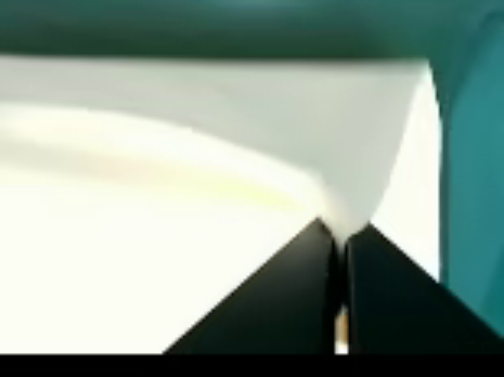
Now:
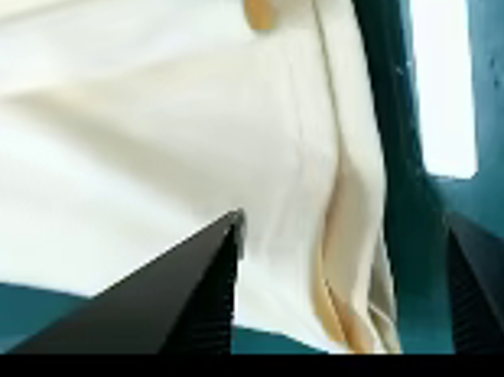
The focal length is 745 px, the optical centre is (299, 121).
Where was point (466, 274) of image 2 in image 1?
on the gripper
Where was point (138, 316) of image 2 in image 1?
on the gripper
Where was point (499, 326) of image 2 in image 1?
on the gripper
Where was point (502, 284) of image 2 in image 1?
on the gripper
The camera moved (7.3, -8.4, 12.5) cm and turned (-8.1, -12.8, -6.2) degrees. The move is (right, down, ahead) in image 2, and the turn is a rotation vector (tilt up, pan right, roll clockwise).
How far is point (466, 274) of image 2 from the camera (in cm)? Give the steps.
Match in image 1: it moves with the camera, so can't triangulate
Estimated depth ≈ 14.1 cm
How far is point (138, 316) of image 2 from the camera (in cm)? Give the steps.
Match in image 1: it moves with the camera, so can't triangulate
Estimated depth ≈ 11.6 cm
